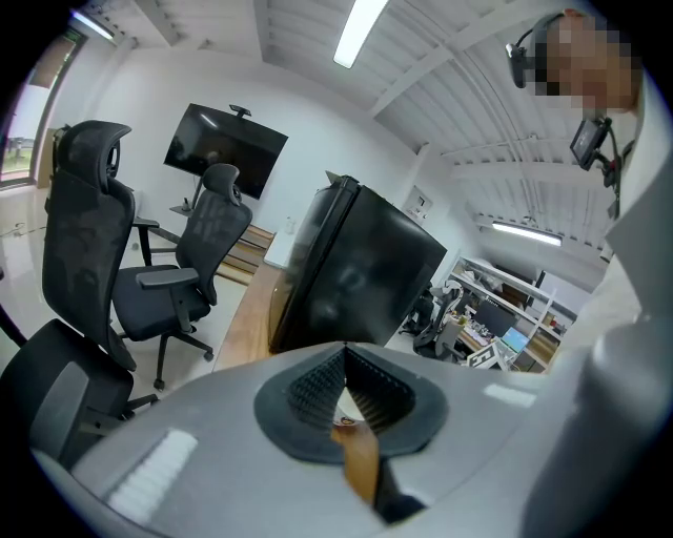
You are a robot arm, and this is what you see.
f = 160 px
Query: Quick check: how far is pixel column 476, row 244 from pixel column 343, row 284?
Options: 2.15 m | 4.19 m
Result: 4.19 m
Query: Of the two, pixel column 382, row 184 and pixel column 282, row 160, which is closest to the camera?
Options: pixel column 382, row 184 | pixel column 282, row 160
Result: pixel column 282, row 160
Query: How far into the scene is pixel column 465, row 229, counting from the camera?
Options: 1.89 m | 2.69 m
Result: 2.69 m
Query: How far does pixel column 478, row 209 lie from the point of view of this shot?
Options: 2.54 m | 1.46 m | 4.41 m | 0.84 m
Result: 2.54 m
